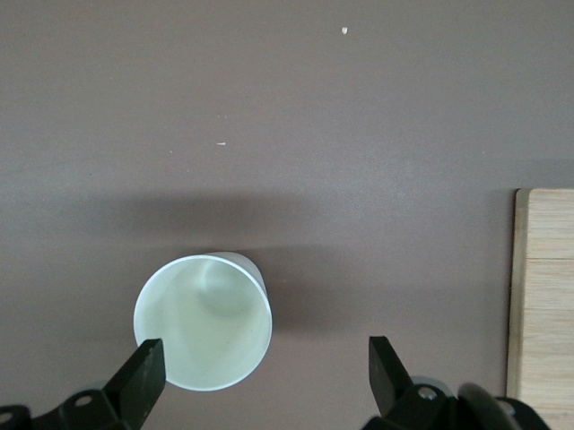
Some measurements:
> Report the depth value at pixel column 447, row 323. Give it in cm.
Depth: 26.9cm.
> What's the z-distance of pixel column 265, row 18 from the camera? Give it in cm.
Roughly 25.9cm from the viewpoint.
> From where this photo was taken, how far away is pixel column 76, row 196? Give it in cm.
Pixel column 76, row 196 sits about 26.5cm away.
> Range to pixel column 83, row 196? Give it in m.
Pixel column 83, row 196 sits about 0.265m away.
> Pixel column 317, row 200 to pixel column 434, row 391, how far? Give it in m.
That's roughly 0.176m.
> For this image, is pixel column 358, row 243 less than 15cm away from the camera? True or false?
false
